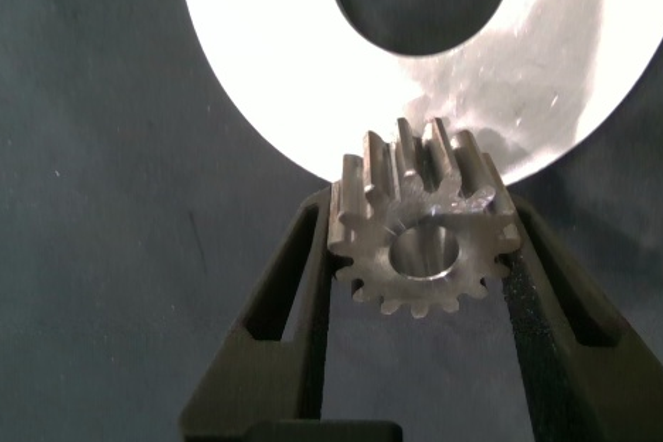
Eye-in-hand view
Input: Could the gripper sweep through the whole left half of the photo and hit the disc?
Output: No.
Input: Where should a text box go to avoid covering the disc, right or left?
Output: Left.
Input: In image coordinates where y increases downward, which object has the smaller y value: the gear or the disc?
Output: The disc.
